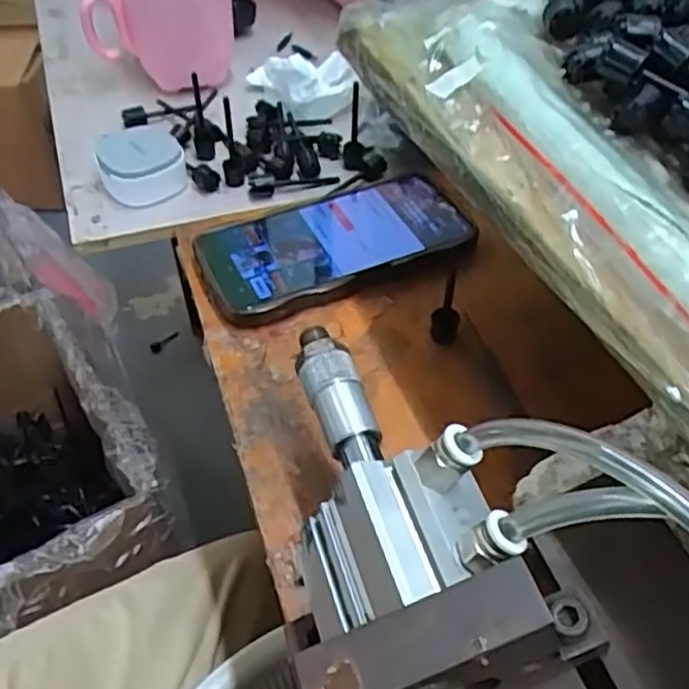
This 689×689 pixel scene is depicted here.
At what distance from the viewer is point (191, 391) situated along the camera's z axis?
4.343 ft

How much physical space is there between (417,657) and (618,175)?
0.168m

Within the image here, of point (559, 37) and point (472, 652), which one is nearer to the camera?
point (472, 652)

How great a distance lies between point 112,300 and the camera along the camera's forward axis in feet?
3.139

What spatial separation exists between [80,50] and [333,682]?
56.7 cm

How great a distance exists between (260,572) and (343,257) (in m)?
0.243

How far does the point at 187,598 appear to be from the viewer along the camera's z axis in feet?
1.573

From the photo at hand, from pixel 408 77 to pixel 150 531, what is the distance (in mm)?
462

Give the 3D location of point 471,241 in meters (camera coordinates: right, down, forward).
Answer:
(0.078, -0.063, 0.434)

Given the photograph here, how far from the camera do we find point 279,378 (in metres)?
0.378

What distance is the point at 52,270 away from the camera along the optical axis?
3.295ft

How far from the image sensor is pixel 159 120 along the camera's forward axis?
0.523m

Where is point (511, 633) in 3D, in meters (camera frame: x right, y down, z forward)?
(0.044, 0.076, 0.186)

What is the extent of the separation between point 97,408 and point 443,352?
1.350 ft

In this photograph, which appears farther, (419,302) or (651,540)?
(419,302)

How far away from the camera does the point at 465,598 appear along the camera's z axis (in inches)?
7.64

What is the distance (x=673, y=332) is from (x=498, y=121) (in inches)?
4.83

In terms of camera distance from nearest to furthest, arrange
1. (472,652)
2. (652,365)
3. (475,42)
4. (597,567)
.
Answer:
(472,652)
(652,365)
(597,567)
(475,42)

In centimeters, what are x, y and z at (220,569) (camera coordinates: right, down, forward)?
(-8.7, 15.9, 49.8)

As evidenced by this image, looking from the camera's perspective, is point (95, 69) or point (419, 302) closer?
point (419, 302)

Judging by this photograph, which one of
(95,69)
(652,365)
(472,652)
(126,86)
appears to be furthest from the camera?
(95,69)

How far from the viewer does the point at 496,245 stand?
1.436 ft

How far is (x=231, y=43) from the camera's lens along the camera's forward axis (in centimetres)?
59.3
